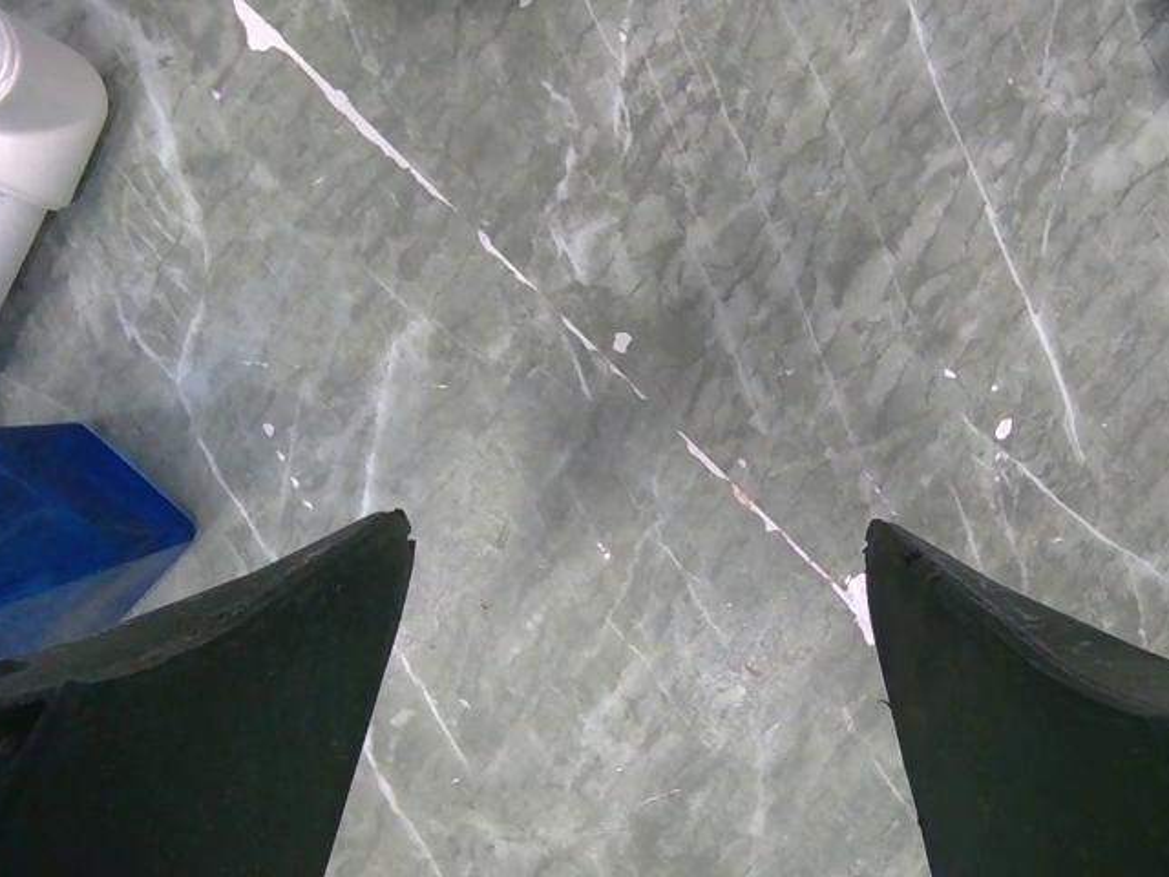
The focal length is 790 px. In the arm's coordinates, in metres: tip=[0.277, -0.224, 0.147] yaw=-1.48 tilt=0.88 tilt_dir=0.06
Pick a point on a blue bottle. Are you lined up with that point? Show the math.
Blue bottle: pixel (42, 538)
Going straight down, the gripper lands at: (636, 487)
Gap right in the image: about -0.166 m
Gap up in the image: about -0.012 m
Image right, in the arm's axes = (cos(yaw), sin(yaw)) = (cos(-1.48), sin(-1.48)) = (0.091, -0.996)
Image up, in the arm's axes = (-sin(yaw), cos(yaw)) = (0.996, 0.091)
Move = gap right * image right + gap up * image up = -0.166 * (0.091, -0.996) + (-0.012) * (0.996, 0.091) = (-0.027, 0.164) m
Target = tip + move = (0.277, -0.224) + (-0.027, 0.164) = (0.250, -0.060) m
Distance to move = sqrt((-0.027)^2 + 0.164^2) = 0.166 m
Lined up (within 0.02 m)? 0.166 >= 0.02, so no
